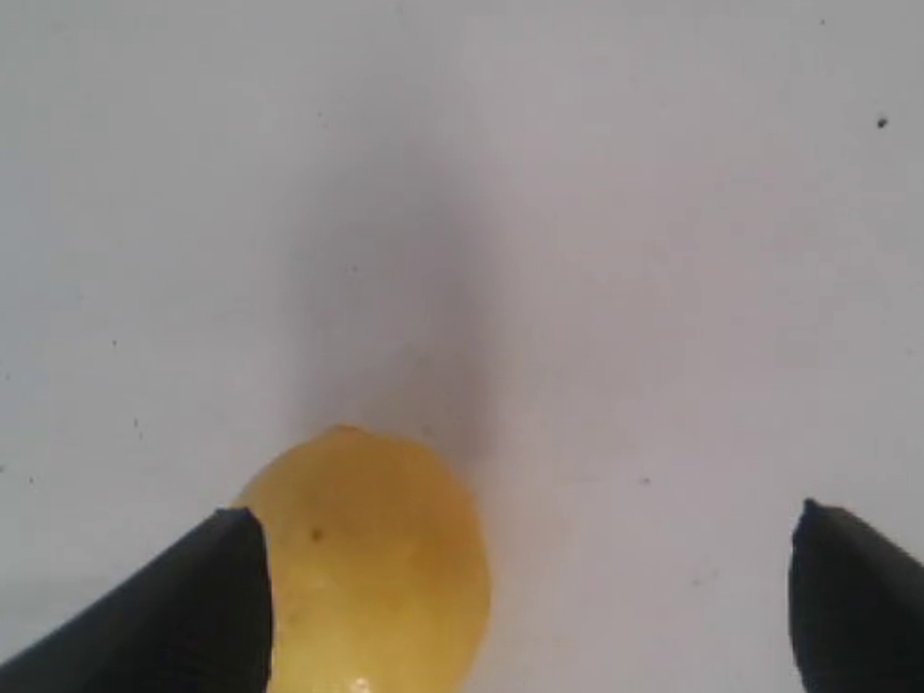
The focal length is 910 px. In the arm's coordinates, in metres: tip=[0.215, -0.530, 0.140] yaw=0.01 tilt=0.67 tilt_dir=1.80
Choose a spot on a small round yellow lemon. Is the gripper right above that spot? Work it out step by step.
Small round yellow lemon: pixel (377, 581)
Where the gripper would land: (597, 586)
Error right in the picture ~ -0.035 m
Error up in the picture ~ -0.001 m
Picture right, in the arm's axes = (cos(yaw), sin(yaw)) = (cos(0.01), sin(0.01)) = (1.000, 0.010)
Picture up, in the arm's axes = (-sin(yaw), cos(yaw)) = (-0.010, 1.000)
Move = error right * picture right + error up * picture up = -0.035 * (1.000, 0.010) + (-0.001) * (-0.010, 1.000) = (-0.035, -0.001) m
New position = tip + move = (0.215, -0.530) + (-0.035, -0.001) = (0.180, -0.531) m
Length of the move = sqrt((-0.035)**2 + (-0.001)**2) = 0.035 m
Lined up (within 0.02 m)? 0.035 >= 0.02, so no
